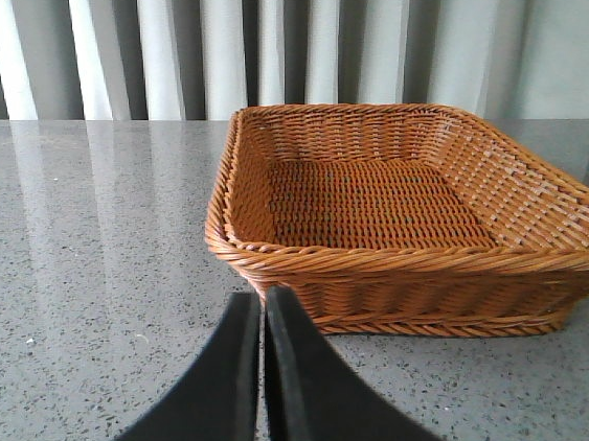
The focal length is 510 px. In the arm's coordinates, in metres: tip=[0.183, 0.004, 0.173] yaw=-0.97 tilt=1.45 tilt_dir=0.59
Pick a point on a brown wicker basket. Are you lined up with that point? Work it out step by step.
Brown wicker basket: at (407, 218)
Spot straight below the gripper: below the image
Gap right in the image ~ 0.127 m
Gap up in the image ~ 0.285 m
Image right, in the arm's axes = (cos(yaw), sin(yaw)) = (cos(-0.97), sin(-0.97)) = (0.565, -0.825)
Image up, in the arm's axes = (-sin(yaw), cos(yaw)) = (0.825, 0.565)
Move = gap right * image right + gap up * image up = 0.127 * (0.565, -0.825) + 0.285 * (0.825, 0.565) = (0.307, 0.056) m
New position = tip + move = (0.183, 0.004) + (0.307, 0.056) = (0.490, 0.060) m
Distance to move = sqrt(0.307**2 + 0.056**2) = 0.312 m
Lined up (within 0.02 m)? 0.312 >= 0.02, so no
